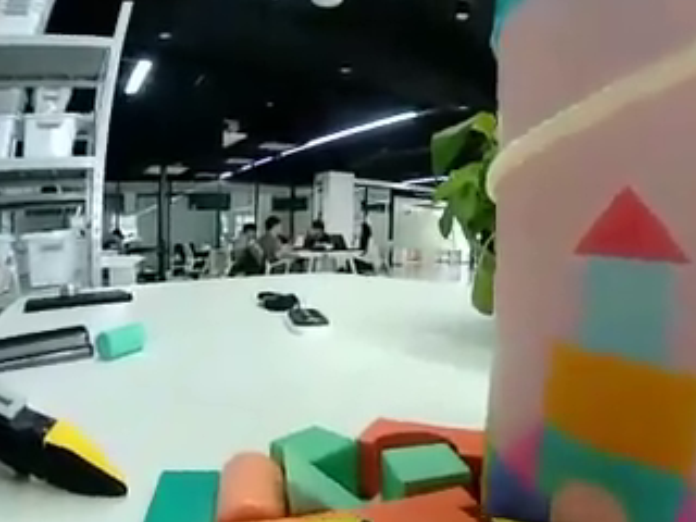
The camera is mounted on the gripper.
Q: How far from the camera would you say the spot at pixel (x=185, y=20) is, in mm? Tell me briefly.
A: The depth of the spot at pixel (x=185, y=20) is 3186 millimetres.
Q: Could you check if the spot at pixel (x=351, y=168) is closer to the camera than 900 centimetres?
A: yes
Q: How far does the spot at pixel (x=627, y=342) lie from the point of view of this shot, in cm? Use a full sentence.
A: In camera coordinates, the spot at pixel (x=627, y=342) has a depth of 7.4 centimetres.
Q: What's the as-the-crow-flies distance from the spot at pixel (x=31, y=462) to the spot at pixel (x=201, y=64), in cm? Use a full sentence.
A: Measured point to point, the spot at pixel (x=31, y=462) and the spot at pixel (x=201, y=64) are 445.7 centimetres apart.
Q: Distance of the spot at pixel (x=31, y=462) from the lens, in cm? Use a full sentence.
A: The camera is separated from the spot at pixel (x=31, y=462) by 16.8 centimetres.
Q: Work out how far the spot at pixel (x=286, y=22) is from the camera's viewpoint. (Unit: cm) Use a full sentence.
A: In this image, the depth of the spot at pixel (x=286, y=22) is roughly 334.4 centimetres.
